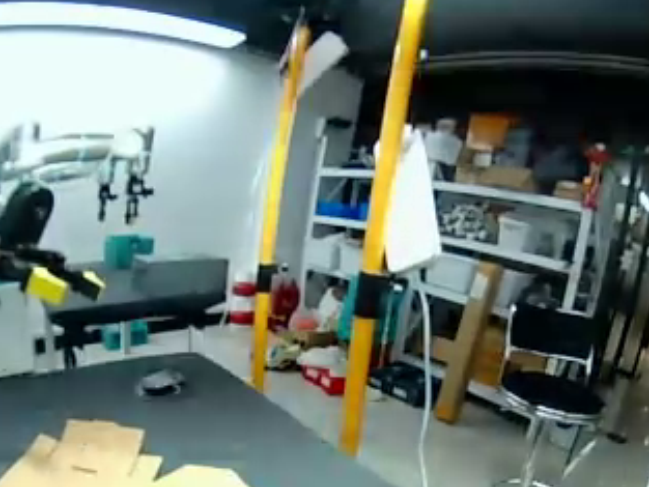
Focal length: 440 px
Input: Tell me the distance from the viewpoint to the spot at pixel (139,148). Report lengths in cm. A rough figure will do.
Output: 143
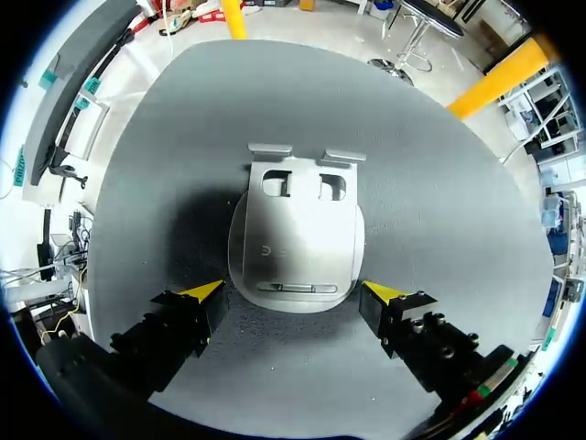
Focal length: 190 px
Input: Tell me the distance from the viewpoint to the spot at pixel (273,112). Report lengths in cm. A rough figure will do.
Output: 12
